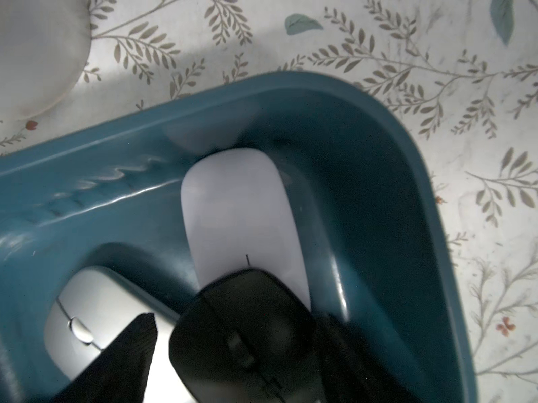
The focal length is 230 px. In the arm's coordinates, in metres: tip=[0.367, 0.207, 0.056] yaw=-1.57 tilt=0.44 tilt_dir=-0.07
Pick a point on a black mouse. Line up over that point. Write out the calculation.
Black mouse: pixel (242, 353)
Going straight down, the gripper lands at: (240, 326)
Offset right in the picture ≈ 0.001 m
Offset up in the picture ≈ -0.009 m
Picture right, in the arm's axes = (cos(yaw), sin(yaw)) = (cos(-1.57), sin(-1.57)) = (0.001, -1.000)
Picture up, in the arm's axes = (-sin(yaw), cos(yaw)) = (1.000, 0.001)
Move = offset right × picture right + offset up × picture up = 0.001 × (0.001, -1.000) + (-0.009) × (1.000, 0.001) = (-0.009, -0.001) m
Goal = tip + move = (0.367, 0.207) + (-0.009, -0.001) = (0.358, 0.206) m
Length of the move = √((-0.009)² + (-0.001)²) = 0.009 m
Lined up to begin with (within 0.02 m)? 0.009 < 0.02, so yes
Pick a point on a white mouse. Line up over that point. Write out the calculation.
White mouse: pixel (98, 304)
Going straight down, the gripper lands at: (240, 326)
Offset right in the picture ≈ -0.073 m
Offset up in the picture ≈ -0.002 m
Picture right, in the arm's axes = (cos(yaw), sin(yaw)) = (cos(-1.57), sin(-1.57)) = (0.001, -1.000)
Picture up, in the arm's axes = (-sin(yaw), cos(yaw)) = (1.000, 0.001)
Move = offset right × picture right + offset up × picture up = -0.073 × (0.001, -1.000) + (-0.002) × (1.000, 0.001) = (-0.002, 0.073) m
Goal = tip + move = (0.367, 0.207) + (-0.002, 0.073) = (0.365, 0.280) m
Length of the move = √((-0.002)² + 0.073²) = 0.073 m
Lined up to begin with (within 0.02 m)? 0.073 ≥ 0.02, so no
